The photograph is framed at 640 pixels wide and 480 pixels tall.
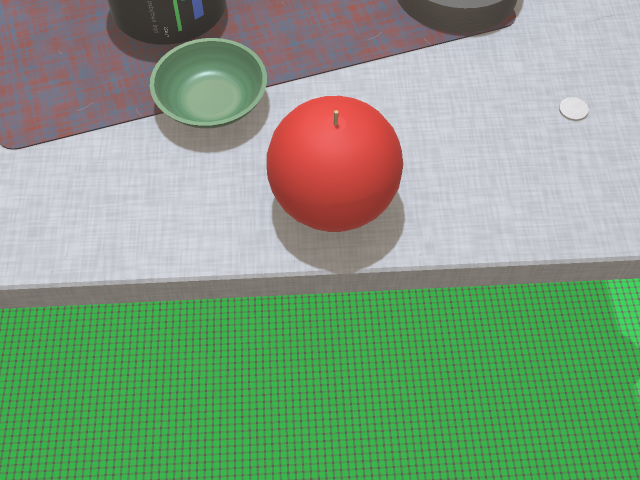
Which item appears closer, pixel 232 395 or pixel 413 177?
pixel 413 177

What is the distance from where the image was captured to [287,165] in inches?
18.65

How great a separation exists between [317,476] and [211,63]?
76.5 centimetres

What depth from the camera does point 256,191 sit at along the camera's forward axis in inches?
21.28

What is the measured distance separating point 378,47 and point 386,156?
0.530 ft

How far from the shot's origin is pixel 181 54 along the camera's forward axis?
0.58 m

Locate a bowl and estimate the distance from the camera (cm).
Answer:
[208, 82], 58.3 cm

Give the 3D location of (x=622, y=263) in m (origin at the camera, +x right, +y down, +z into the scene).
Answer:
(0.191, 0.015, 0.519)

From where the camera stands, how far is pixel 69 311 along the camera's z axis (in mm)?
1327

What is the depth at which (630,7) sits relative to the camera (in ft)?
2.08

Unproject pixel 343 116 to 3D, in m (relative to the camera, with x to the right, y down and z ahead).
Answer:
(0.014, -0.071, 0.475)

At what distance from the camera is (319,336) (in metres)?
1.30

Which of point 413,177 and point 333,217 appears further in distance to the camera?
point 413,177

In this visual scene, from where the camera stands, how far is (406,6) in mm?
622

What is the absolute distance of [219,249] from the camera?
51.7 cm

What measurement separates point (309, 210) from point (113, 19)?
0.806 feet

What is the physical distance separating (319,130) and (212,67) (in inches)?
6.01

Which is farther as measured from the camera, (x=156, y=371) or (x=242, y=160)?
(x=156, y=371)
